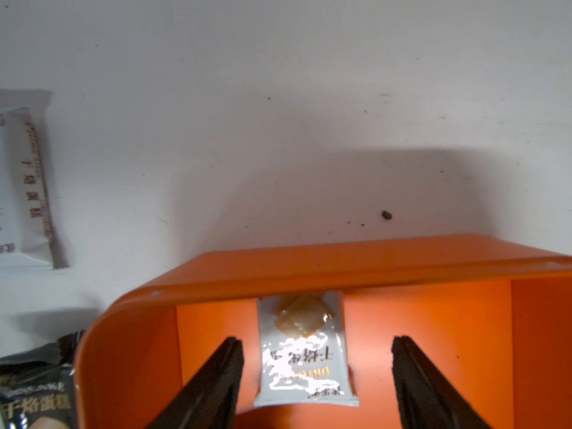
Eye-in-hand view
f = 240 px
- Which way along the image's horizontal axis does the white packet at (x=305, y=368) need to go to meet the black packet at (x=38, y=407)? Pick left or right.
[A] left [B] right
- A
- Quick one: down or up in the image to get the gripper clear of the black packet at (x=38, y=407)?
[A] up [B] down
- A
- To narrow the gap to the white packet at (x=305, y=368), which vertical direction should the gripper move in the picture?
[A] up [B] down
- B
